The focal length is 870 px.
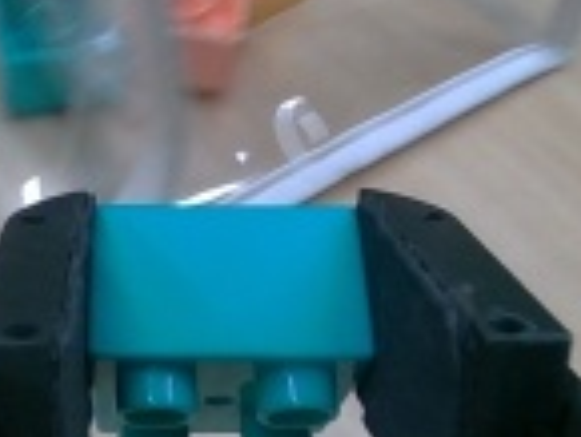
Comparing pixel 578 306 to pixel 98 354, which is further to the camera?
pixel 578 306

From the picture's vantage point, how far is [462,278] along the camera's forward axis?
0.08 metres

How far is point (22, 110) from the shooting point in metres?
0.22

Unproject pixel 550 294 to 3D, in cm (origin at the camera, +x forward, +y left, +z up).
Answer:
(23.9, -6.6, -2.0)

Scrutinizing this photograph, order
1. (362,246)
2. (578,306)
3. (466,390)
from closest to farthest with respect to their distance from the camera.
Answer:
(466,390), (362,246), (578,306)

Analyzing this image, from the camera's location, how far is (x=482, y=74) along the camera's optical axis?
277 millimetres

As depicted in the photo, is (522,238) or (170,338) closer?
(170,338)

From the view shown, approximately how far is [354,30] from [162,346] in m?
0.21

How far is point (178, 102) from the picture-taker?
14.5 centimetres

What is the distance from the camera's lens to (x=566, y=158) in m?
0.27

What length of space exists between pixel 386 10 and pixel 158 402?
227 mm

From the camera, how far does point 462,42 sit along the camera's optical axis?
0.957ft

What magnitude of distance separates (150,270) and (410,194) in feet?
0.53

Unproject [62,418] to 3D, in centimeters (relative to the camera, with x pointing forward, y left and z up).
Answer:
(6.9, 1.9, -1.6)

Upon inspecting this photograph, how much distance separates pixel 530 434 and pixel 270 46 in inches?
8.03

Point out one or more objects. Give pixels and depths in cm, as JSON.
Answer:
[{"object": "teal brick", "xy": [226, 282], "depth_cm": 9.3}]

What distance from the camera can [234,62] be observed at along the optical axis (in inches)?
9.24

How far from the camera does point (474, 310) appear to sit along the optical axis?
0.08 metres
